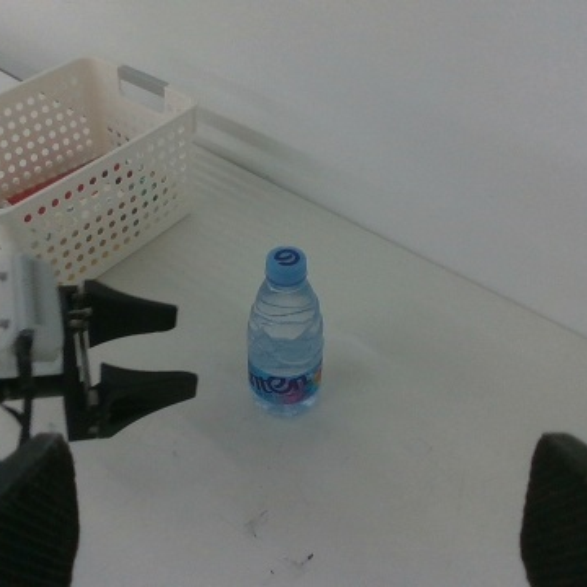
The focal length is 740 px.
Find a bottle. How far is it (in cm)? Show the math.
Pixel: (286, 323)
Endpoints: (248, 331), (322, 331)
Apparent size = 322 - 248 = 74 px
True size ≈ 5.8 cm
Depth = focal length · true size / apparent size = 740 · 5.8 / 74 = 58.0 cm
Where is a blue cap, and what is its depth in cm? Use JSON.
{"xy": [286, 260], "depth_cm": 54.7}
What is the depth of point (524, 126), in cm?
65.2
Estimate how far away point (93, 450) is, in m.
0.63
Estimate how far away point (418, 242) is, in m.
0.81
